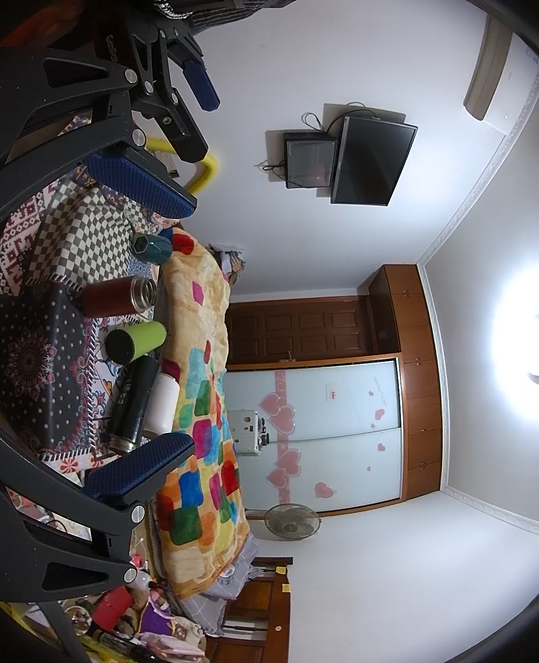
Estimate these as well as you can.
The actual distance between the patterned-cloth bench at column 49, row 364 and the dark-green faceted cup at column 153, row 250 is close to 0.35 meters.
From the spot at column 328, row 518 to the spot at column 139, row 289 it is 2.56 meters.
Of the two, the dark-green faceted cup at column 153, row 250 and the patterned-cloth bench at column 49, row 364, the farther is the dark-green faceted cup.
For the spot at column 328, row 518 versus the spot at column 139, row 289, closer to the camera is the spot at column 139, row 289.
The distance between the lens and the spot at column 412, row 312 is 2.44 meters.
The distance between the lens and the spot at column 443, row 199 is 1.52 meters.
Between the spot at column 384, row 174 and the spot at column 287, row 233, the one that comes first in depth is the spot at column 384, row 174.
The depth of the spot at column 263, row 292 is 3.25 meters.
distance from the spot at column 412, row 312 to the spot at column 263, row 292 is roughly 1.82 meters
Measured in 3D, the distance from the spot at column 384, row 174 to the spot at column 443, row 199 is 0.73 meters.
